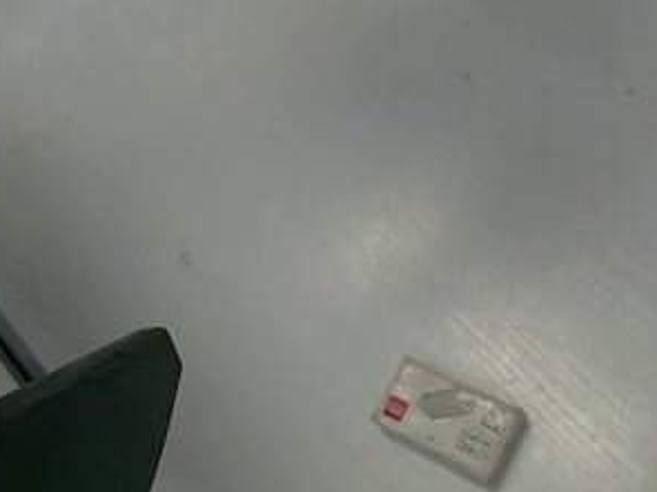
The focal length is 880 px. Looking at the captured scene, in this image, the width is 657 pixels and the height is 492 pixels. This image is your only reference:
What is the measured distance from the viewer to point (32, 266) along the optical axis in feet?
1.514

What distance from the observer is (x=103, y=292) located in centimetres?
44.0

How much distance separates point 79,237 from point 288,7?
0.523 feet

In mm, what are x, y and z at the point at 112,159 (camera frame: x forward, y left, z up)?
(469, 109, 45)

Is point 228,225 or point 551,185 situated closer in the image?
point 551,185

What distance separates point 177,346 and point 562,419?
7.06 inches

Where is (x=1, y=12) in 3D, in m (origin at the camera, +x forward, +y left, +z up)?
(0.541, 0.190, 0.137)

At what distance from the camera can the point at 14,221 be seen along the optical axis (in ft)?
1.563

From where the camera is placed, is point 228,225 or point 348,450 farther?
point 228,225

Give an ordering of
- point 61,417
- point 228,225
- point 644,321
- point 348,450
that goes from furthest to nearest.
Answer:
point 228,225 → point 348,450 → point 644,321 → point 61,417

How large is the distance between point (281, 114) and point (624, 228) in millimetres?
180

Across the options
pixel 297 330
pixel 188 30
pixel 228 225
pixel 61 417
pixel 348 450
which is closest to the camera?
pixel 61 417

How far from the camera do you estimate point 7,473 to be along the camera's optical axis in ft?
0.335

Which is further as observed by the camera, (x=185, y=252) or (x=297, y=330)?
(x=185, y=252)

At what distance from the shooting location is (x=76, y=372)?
0.126 m

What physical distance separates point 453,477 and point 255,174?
17.7 centimetres

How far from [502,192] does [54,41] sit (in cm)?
28.0

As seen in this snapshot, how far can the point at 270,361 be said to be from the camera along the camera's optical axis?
39.5 cm

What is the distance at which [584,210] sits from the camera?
1.213 ft

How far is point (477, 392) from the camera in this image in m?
0.345

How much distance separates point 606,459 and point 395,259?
0.127 m

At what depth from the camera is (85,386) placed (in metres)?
0.123

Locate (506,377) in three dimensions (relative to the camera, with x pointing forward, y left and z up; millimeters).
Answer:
(355, -74, -54)
